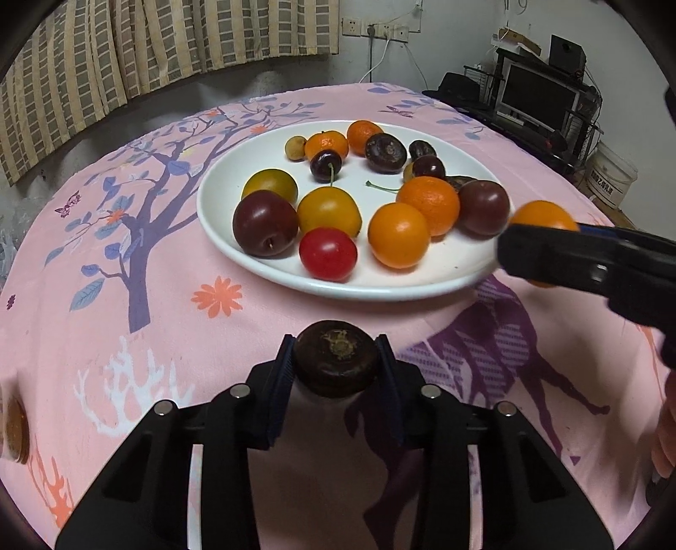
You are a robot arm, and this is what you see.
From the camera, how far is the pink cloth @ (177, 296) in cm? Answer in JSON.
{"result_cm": 14.7}
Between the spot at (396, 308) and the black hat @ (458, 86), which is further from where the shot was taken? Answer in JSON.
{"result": "black hat @ (458, 86)"}
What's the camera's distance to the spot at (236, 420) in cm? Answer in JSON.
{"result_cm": 6.6}
